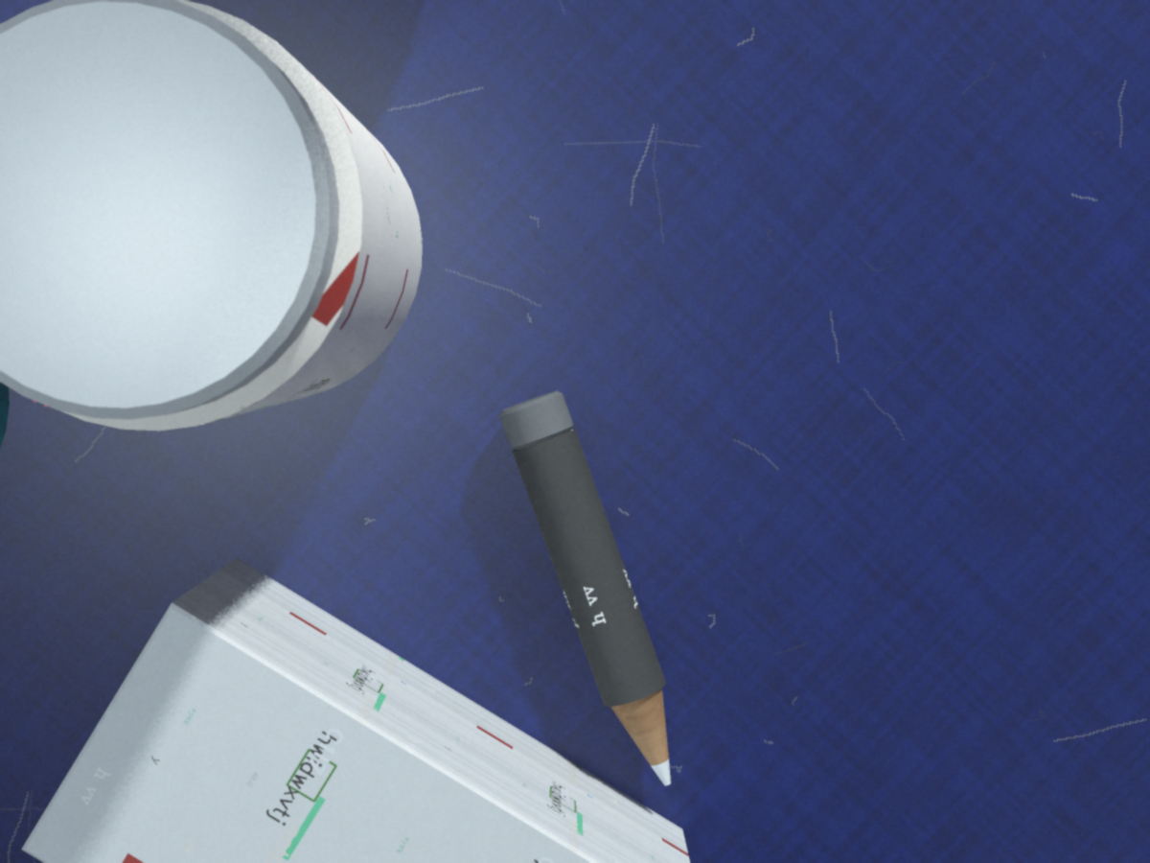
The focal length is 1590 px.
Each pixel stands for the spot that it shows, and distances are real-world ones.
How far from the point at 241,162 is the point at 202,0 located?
15.6 cm

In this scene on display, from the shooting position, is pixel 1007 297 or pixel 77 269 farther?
pixel 1007 297

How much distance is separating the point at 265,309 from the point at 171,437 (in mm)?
153

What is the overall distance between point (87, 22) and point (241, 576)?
0.548ft

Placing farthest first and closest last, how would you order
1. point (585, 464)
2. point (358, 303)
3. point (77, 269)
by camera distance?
point (585, 464)
point (358, 303)
point (77, 269)

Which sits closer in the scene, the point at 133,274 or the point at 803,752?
the point at 133,274

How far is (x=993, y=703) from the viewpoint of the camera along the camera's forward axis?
1.335ft

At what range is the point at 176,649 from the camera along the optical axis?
1.103 feet

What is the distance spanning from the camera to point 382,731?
1.110ft

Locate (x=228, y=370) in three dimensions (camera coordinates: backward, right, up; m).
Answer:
(-0.259, -0.056, 0.010)

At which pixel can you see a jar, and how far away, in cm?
(186, 219), 25.8 cm

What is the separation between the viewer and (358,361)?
36.3 cm

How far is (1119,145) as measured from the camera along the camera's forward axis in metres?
0.40

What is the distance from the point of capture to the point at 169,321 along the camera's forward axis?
0.848ft

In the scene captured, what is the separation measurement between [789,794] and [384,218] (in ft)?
0.62

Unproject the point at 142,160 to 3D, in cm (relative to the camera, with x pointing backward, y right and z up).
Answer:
(-25.7, -7.0, 4.4)

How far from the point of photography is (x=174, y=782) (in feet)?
1.11

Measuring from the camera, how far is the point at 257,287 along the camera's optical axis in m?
0.26
